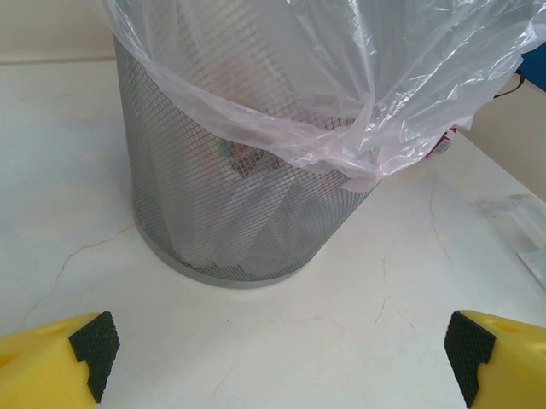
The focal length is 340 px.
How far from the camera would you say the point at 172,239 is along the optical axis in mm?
281

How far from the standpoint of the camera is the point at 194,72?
0.146 m

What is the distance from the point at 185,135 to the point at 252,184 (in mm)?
49

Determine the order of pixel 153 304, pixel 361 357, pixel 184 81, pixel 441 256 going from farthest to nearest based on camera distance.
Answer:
pixel 441 256
pixel 361 357
pixel 153 304
pixel 184 81

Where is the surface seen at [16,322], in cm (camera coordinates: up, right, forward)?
(-8.7, -18.9, 24.5)

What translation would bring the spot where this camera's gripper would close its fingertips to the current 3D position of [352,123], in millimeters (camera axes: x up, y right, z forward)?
(70, 33, 52)

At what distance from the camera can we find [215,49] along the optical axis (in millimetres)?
135

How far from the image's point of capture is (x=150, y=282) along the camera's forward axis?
293mm

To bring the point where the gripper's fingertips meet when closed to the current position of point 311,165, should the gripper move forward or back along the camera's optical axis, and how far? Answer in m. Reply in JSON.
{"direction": "forward", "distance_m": 0.070}

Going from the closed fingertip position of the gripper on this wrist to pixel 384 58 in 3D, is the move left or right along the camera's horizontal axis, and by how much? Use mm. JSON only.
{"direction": "right", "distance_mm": 39}

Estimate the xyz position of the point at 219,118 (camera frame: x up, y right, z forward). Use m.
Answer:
(0.039, -0.024, 0.151)

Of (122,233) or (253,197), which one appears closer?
(253,197)

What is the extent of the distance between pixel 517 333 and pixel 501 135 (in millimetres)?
719

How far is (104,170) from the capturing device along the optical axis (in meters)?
0.354

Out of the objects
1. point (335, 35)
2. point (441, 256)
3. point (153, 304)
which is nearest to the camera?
point (335, 35)

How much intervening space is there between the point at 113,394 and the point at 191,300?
0.287 ft

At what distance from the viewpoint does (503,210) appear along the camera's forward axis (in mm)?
533

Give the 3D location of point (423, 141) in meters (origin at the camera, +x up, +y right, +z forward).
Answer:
(0.031, 0.073, 0.163)

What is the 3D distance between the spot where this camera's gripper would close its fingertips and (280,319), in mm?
225

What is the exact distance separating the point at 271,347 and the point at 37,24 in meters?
0.484

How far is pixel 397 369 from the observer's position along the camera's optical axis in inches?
12.16

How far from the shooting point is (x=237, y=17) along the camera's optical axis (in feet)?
0.400

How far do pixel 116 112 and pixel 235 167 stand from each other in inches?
11.80

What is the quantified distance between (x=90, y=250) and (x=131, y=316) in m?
0.073

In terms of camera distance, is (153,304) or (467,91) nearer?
(467,91)

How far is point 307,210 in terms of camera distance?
0.224 m

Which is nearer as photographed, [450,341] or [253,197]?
[450,341]
